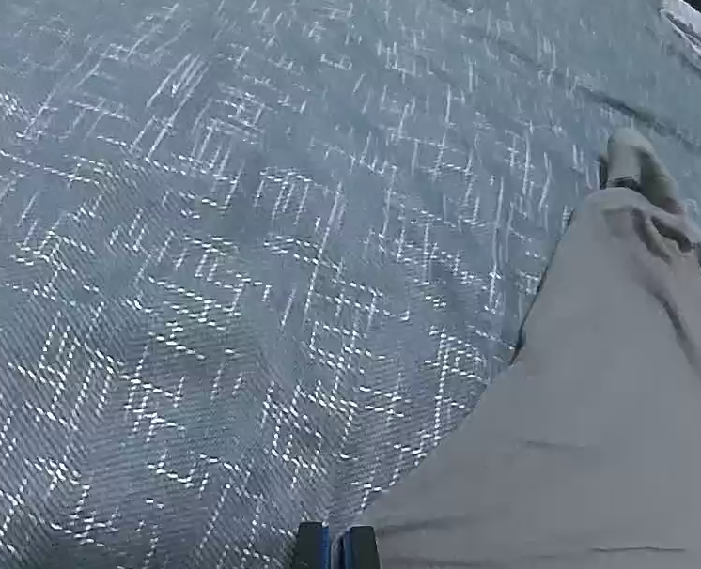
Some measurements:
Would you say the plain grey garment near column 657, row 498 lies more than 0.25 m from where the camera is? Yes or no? No
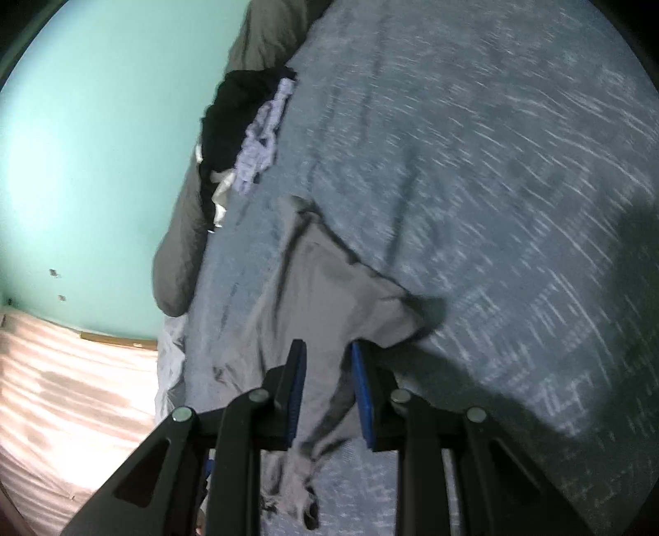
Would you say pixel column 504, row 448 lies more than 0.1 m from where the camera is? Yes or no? No
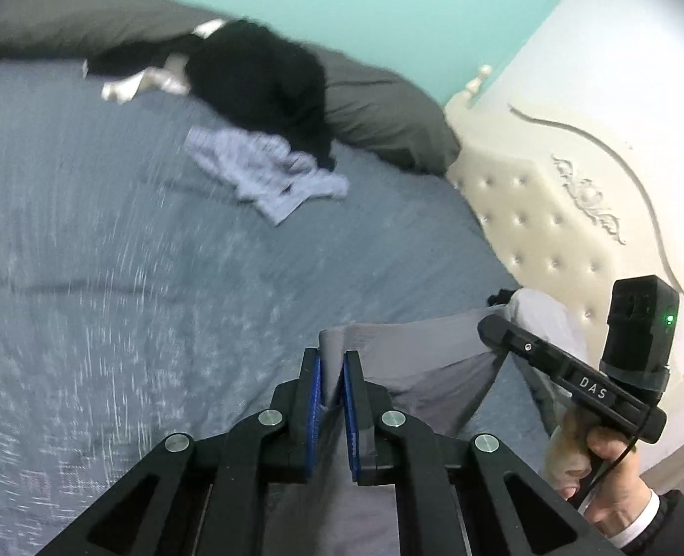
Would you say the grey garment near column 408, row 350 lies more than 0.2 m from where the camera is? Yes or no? No
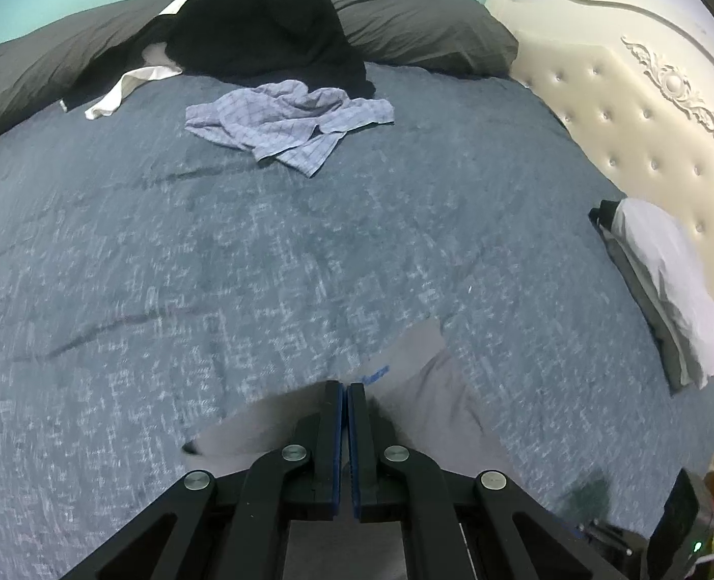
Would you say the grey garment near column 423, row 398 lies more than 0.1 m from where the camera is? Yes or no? Yes
